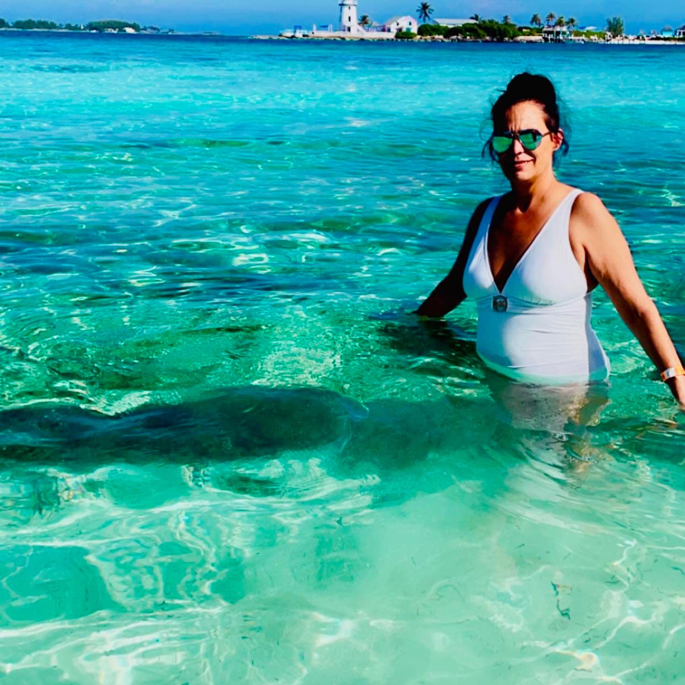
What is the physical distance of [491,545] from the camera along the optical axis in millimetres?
3439

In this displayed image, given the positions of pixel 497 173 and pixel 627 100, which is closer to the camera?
pixel 497 173

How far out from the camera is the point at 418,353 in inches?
206

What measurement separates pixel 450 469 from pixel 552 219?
49.8 inches

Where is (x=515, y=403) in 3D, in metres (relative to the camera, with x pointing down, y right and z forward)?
(0.31, 0.88, 4.28)

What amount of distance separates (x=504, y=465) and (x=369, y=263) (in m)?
4.33

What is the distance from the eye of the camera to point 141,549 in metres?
3.43

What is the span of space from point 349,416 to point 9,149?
40.9 ft

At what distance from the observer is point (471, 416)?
4.50m

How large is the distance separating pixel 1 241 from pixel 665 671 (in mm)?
7762

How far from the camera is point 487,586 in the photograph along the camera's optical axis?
3195 mm

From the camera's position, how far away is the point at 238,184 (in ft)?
39.9

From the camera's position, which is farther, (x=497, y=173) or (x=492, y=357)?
(x=497, y=173)

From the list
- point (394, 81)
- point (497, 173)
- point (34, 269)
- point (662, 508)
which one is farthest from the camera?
point (394, 81)

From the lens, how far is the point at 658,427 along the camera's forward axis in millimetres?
4316

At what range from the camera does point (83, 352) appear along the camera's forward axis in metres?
5.57

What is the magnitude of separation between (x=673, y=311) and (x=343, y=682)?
188 inches

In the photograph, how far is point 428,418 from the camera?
15.0 feet

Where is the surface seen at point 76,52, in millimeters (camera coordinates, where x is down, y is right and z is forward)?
(-20526, -18772, 59531)

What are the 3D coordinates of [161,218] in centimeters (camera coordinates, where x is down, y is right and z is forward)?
(-146, -212, 989)

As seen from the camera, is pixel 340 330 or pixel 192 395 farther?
pixel 340 330

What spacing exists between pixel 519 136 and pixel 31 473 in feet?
8.95

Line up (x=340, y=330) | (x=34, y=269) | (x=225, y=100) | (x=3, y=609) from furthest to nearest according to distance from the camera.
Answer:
1. (x=225, y=100)
2. (x=34, y=269)
3. (x=340, y=330)
4. (x=3, y=609)
